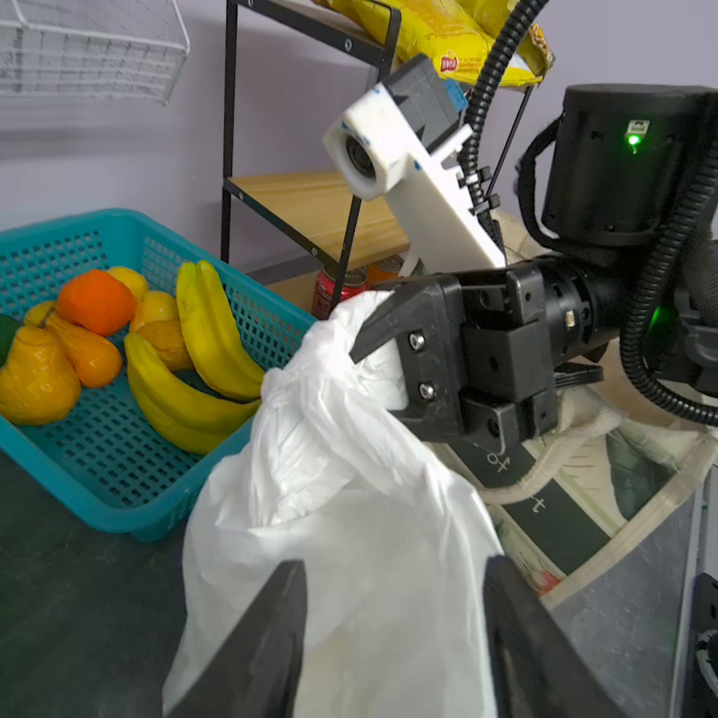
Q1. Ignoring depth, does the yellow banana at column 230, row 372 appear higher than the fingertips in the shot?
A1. yes

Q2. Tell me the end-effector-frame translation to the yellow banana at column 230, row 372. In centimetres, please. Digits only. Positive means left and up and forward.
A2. (16.5, -12.6, 32.5)

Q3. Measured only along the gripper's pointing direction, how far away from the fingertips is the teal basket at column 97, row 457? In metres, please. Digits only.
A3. 0.240

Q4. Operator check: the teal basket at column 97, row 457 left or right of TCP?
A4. left

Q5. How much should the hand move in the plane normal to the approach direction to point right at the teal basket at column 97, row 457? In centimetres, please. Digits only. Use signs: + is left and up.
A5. (26.8, -16.4)

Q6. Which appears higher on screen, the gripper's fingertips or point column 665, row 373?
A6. point column 665, row 373

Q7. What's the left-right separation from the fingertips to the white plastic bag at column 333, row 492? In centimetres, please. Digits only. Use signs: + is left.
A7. 1.7

